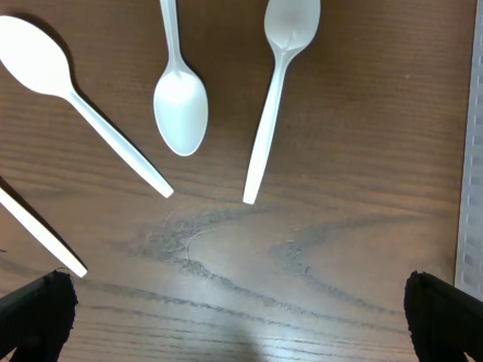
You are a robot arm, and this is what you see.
**Question:** Tell me how far the end effector's fingertips are from the spoon near (31,53). Measure in cm. Round it.
**Answer:** 24

